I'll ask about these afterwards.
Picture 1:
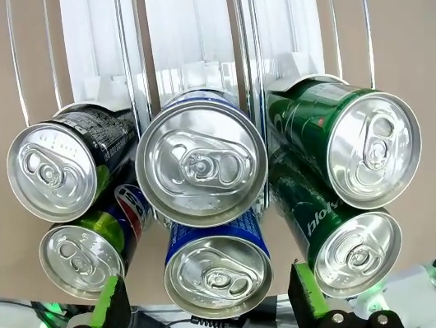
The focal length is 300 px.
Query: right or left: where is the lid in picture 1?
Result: left
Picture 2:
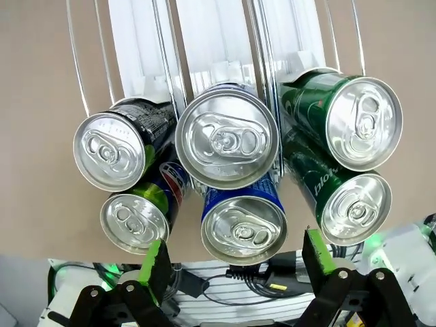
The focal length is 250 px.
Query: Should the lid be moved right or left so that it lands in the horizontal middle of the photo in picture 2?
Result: right
